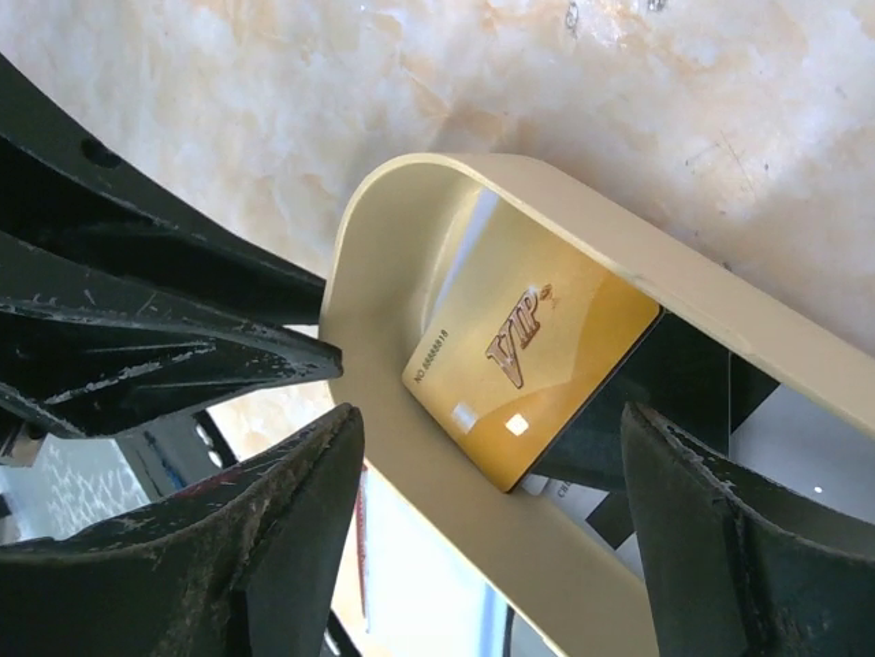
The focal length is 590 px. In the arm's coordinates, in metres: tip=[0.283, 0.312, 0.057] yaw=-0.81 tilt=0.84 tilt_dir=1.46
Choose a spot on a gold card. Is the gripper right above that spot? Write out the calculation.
Gold card: pixel (537, 325)
Spot straight below the gripper: (545, 385)
Offset right in the image ≈ -0.003 m
Offset up in the image ≈ 0.018 m
Image right, in the arm's axes = (cos(yaw), sin(yaw)) = (cos(-0.81), sin(-0.81)) = (0.689, -0.724)
Image up, in the arm's axes = (-sin(yaw), cos(yaw)) = (0.724, 0.689)
Move = offset right * image right + offset up * image up = -0.003 * (0.689, -0.724) + 0.018 * (0.724, 0.689) = (0.011, 0.015) m
Goal = tip + move = (0.283, 0.312) + (0.011, 0.015) = (0.294, 0.327) m
Length of the move = sqrt(0.011^2 + 0.015^2) = 0.019 m
Lined up (within 0.02 m)? 0.019 < 0.02, so yes
